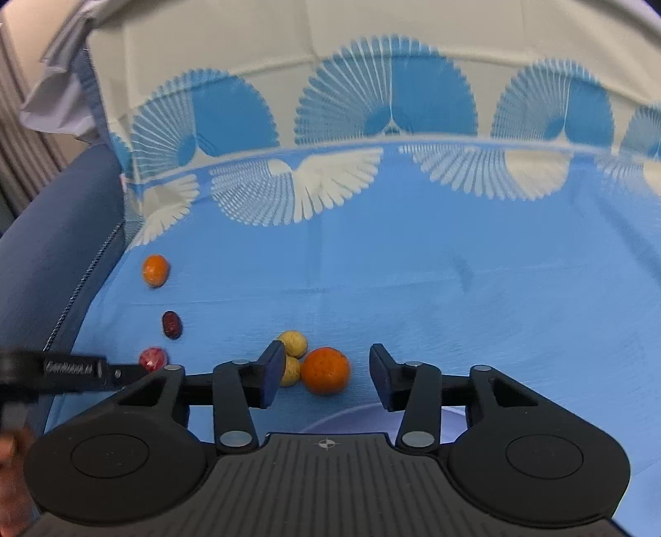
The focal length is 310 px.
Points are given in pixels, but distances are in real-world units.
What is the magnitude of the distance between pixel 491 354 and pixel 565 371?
0.07 meters

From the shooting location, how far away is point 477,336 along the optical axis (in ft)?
0.77

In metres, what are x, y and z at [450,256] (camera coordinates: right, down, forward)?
(0.123, -0.021, 0.296)

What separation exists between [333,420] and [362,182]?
30.6 cm

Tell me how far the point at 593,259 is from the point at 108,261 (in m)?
0.68

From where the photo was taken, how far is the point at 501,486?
0.04 meters

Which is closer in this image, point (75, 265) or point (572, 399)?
point (572, 399)

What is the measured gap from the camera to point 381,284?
294mm

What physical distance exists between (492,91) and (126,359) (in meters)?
0.61

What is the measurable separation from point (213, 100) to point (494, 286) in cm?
46.1

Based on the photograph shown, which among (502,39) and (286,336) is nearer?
(286,336)

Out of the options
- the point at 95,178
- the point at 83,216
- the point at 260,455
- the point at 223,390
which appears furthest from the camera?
the point at 95,178

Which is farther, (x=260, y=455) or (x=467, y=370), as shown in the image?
(x=467, y=370)

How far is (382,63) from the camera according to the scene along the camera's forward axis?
359 millimetres

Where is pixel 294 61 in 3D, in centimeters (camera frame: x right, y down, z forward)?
(-4.9, -31.0, 36.5)

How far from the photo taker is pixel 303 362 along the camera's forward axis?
0.792 ft

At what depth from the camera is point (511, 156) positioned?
1.239 ft

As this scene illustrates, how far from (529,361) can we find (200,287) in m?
0.35

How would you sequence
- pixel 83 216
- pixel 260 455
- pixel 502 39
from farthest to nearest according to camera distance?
pixel 83 216, pixel 502 39, pixel 260 455

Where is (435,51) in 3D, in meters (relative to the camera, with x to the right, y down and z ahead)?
(0.153, -0.323, 0.336)

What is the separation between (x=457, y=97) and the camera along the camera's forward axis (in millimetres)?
376

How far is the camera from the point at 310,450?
0.174ft

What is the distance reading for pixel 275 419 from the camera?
0.23 m
